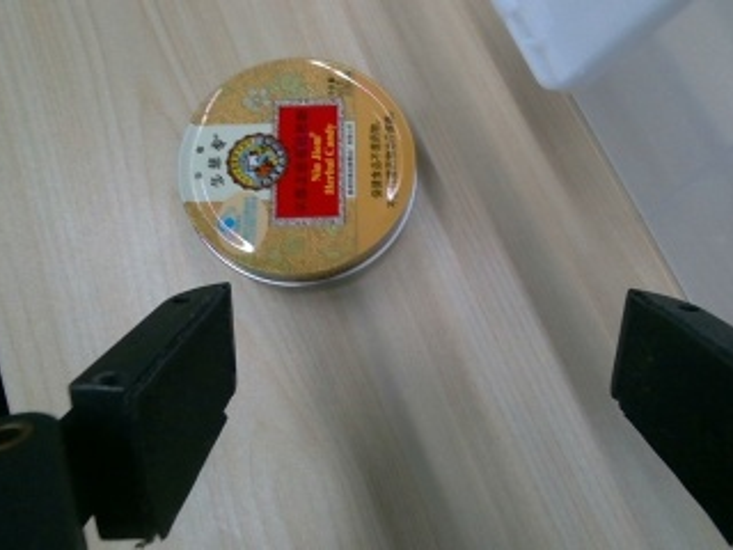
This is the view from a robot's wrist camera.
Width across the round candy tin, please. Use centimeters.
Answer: Around 6.8 centimetres
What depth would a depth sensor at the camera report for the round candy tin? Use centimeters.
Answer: Around 14.6 centimetres
